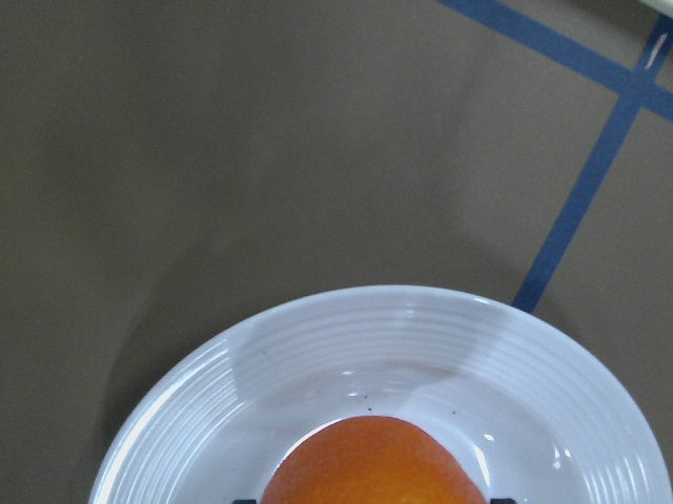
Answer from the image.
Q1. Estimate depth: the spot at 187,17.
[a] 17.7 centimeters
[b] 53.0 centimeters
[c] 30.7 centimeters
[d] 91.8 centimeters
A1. [a] 17.7 centimeters

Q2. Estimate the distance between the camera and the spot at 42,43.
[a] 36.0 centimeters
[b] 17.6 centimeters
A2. [b] 17.6 centimeters

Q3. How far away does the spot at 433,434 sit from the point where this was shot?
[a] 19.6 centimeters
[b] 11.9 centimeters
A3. [a] 19.6 centimeters

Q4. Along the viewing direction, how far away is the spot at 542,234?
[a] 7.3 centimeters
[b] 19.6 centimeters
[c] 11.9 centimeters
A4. [b] 19.6 centimeters

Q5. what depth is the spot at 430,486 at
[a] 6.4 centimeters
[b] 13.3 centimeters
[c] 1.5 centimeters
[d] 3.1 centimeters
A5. [b] 13.3 centimeters

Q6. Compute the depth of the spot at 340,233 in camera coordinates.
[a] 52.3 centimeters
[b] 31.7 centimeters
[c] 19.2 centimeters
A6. [c] 19.2 centimeters

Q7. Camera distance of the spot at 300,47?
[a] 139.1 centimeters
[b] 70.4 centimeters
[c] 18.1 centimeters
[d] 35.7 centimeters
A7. [c] 18.1 centimeters

